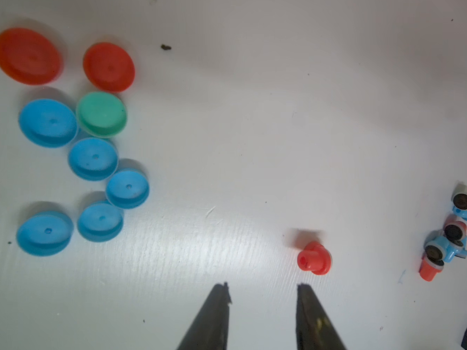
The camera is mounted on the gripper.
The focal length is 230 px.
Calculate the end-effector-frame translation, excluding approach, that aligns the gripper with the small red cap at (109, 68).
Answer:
9.4 cm to the left / 7.2 cm up
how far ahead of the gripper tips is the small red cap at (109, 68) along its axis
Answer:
about 8.9 cm
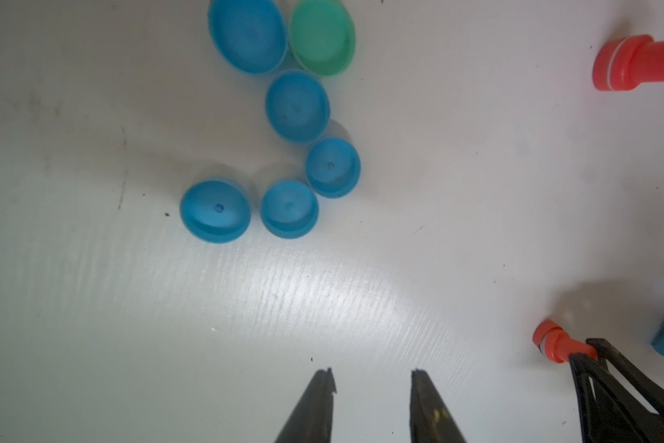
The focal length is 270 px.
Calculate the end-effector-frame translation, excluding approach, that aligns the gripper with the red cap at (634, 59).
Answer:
14.4 cm to the right / 10.0 cm up
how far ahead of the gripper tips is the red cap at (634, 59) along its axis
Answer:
about 10.9 cm
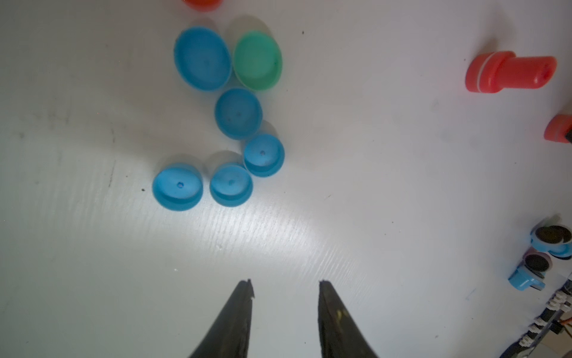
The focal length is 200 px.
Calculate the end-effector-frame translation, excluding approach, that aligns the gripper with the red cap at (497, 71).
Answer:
15.1 cm to the right / 8.7 cm up
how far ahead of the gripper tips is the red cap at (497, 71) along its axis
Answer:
about 9.5 cm
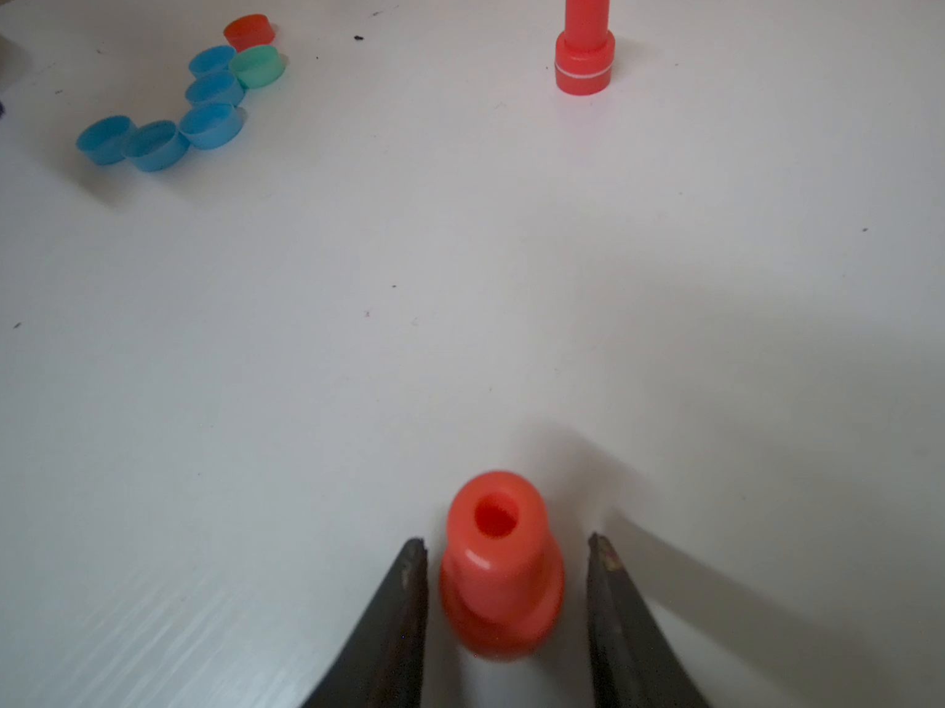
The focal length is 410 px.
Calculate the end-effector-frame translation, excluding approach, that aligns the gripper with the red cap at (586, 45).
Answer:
3.2 cm to the right / 11.2 cm up
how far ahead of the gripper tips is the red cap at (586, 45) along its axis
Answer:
about 15.1 cm
